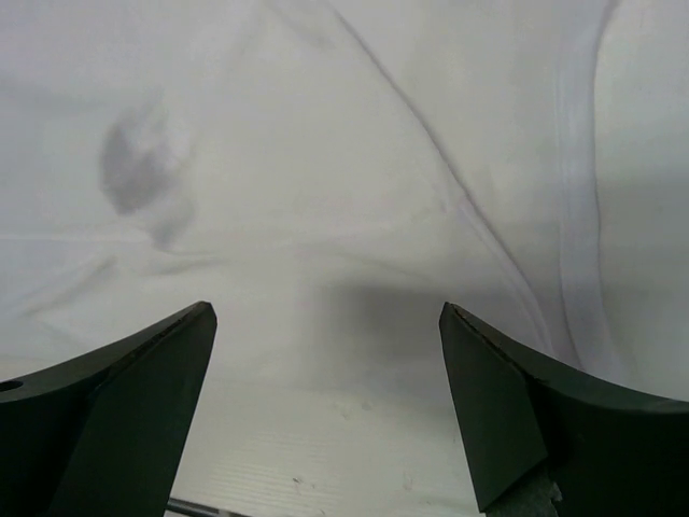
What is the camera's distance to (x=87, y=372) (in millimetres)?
83

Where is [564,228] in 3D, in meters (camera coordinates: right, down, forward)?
(0.090, -0.015, 0.172)

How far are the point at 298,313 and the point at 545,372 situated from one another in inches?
6.53

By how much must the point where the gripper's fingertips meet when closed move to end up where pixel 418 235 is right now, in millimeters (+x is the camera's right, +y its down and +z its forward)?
(41, -30, 48)

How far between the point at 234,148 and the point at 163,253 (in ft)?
0.293

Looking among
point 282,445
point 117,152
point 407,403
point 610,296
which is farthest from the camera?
point 282,445

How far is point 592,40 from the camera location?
15.0 cm

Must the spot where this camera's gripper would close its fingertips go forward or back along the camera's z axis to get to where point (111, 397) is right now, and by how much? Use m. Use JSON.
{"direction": "back", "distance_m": 0.066}

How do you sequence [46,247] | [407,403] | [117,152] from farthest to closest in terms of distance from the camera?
[46,247] → [117,152] → [407,403]

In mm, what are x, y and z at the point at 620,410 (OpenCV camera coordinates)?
(37, 19, 56)

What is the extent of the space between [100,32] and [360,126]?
163 mm

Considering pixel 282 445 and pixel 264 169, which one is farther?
pixel 282 445

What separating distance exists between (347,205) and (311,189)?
0.020 metres

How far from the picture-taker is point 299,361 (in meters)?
0.248

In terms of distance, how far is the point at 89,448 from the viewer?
0.251 ft

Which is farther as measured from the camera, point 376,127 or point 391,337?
point 391,337

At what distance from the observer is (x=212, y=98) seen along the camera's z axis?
21.7cm

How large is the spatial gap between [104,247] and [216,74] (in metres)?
0.148

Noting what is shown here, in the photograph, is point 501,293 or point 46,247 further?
point 46,247

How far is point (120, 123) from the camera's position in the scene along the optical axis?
24.7 centimetres

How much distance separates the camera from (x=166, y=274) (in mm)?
269

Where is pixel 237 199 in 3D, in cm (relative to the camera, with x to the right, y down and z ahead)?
(-5.9, -3.6, 23.0)

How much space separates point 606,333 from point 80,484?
7.49 inches

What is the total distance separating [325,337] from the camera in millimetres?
235

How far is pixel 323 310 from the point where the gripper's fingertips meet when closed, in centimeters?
8.2

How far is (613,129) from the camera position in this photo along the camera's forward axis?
0.511ft

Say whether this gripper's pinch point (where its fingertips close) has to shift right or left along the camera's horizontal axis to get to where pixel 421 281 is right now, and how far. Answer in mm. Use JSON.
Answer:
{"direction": "right", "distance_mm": 43}
